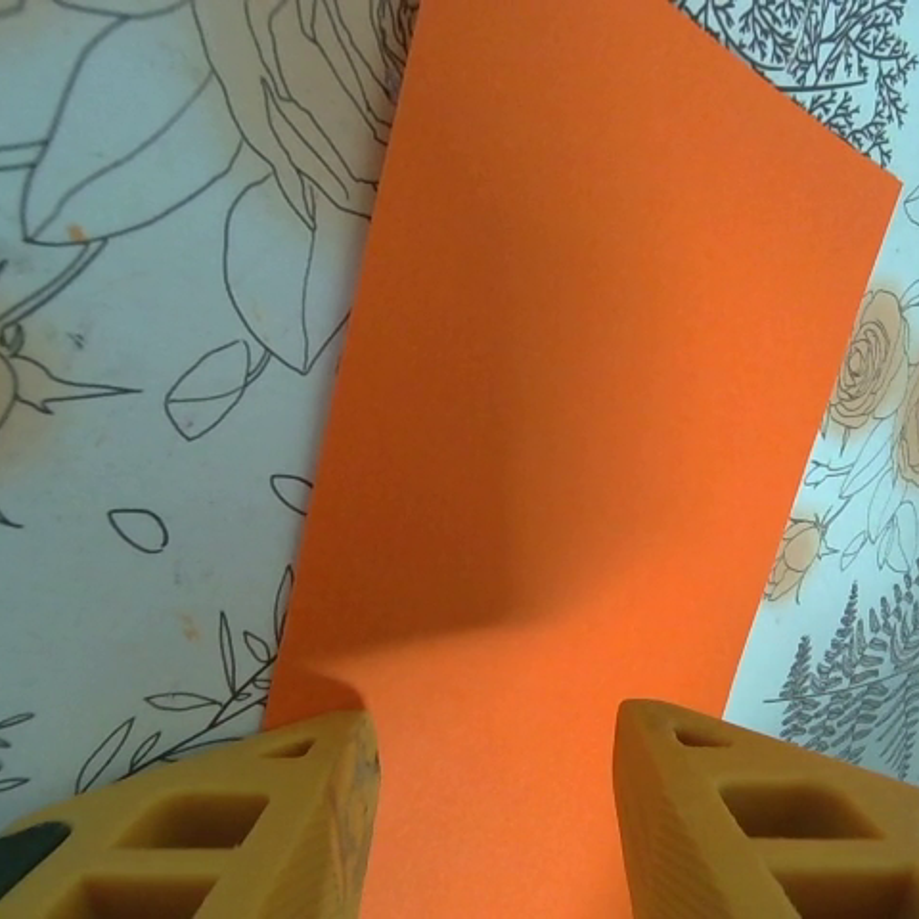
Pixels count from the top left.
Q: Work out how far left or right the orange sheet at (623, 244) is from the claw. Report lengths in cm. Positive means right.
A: 1.6
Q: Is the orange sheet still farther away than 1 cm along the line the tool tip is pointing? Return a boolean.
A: true
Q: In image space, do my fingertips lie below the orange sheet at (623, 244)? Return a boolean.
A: true
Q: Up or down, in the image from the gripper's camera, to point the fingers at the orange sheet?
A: up
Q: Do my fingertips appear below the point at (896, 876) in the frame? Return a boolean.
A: false
